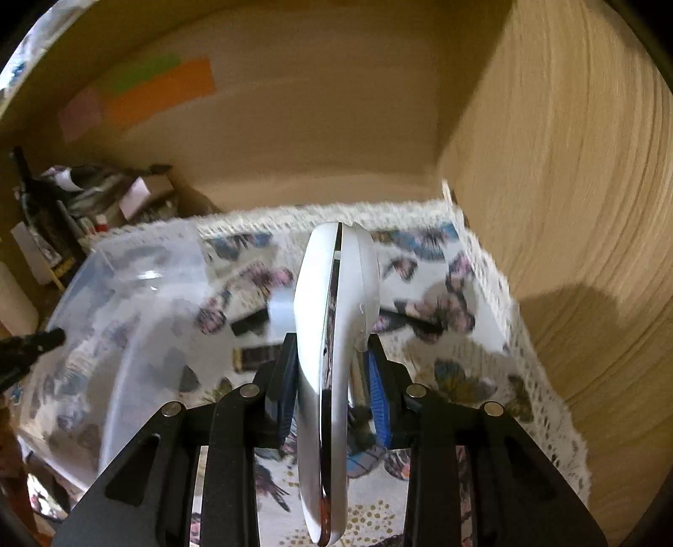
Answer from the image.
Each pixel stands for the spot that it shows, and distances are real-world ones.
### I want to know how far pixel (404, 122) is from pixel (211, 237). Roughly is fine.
0.31 m

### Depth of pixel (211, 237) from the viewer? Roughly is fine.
0.32 m

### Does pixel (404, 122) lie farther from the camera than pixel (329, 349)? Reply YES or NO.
YES

